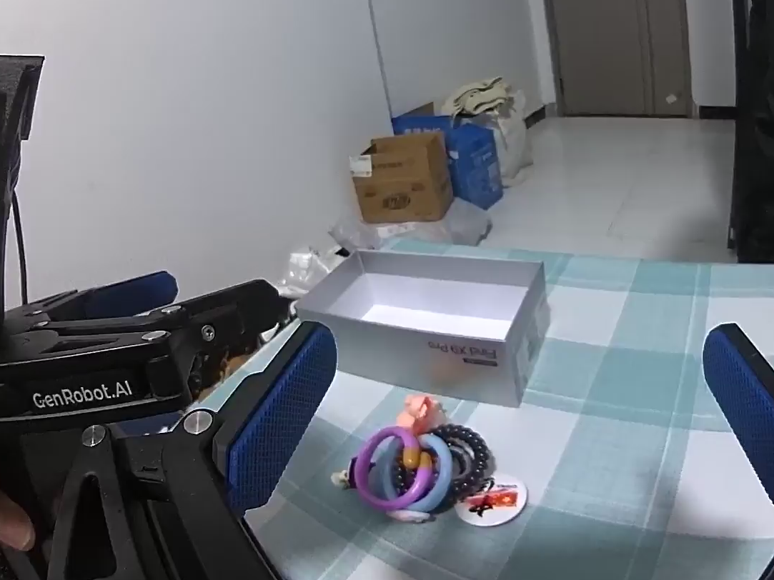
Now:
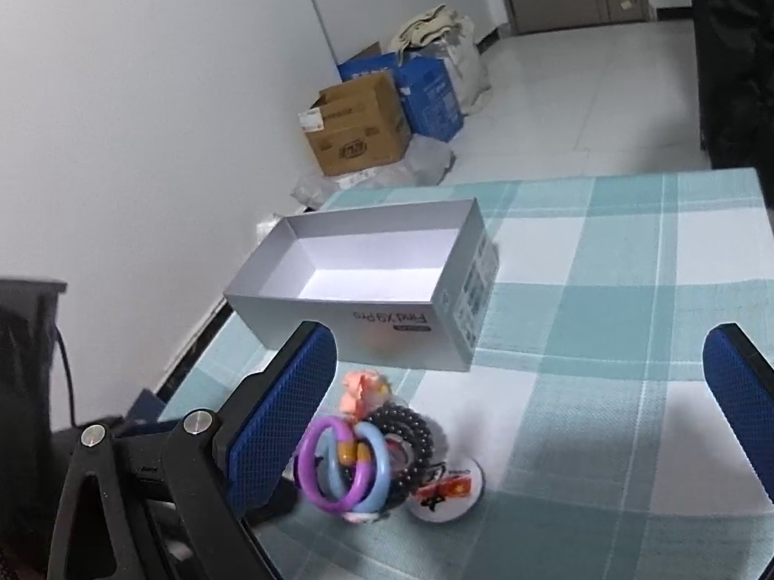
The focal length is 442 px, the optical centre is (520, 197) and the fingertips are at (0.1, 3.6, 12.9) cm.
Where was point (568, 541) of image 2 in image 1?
[597, 550]
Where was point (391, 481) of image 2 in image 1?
[449, 486]
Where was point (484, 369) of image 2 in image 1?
[532, 407]
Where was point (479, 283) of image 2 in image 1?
[536, 335]
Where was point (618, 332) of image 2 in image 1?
[651, 388]
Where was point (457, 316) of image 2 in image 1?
[518, 358]
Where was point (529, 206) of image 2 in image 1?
[578, 277]
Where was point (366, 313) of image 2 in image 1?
[442, 343]
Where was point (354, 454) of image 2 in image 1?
[418, 461]
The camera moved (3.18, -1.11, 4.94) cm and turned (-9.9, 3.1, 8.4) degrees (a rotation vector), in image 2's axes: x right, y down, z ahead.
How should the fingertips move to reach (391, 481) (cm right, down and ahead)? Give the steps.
Same point in image 1: (449, 486)
Lens distortion: significant, but it mostly cancels in the depth
Corrected for the turn = (449, 486) rotated by (9.9, -3.1, -8.4) degrees = (466, 397)
Shift in y = 397 - 481 = -84 px
Pixels from centre = 397 - 197 = 200 px
Depth = (focal length × move down - pixels from centre × move ahead) / shift = (442 × (-1.11) - 200 × 4.94) / (-84) = (-490.62 - 988) / (-84) = -1478.62 / (-84) = 17.6 cm
Right of the camera ≈ -6.3 cm
Down from the camera ≈ 13.8 cm
Offset = (right, down, depth) - fingertips = (-6.3, 13.8, 17.6) - (0.1, 3.6, 12.9) = (-6.4, 10.2, 4.7) cm
Is that point where the fingertips would close? no
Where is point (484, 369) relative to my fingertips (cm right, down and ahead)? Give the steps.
Same point in image 1: (532, 407)
Lens distortion: too large to triangulate
Estimated depth ≈ 24.8 cm
Right of the camera ≈ -2.2 cm
Down from the camera ≈ 10.2 cm
Offset = (right, down, depth) - fingertips = (-2.2, 10.2, 24.8) - (0.1, 3.6, 12.9) = (-2.3, 6.6, 11.9) cm
Is that point where the fingertips would close? no
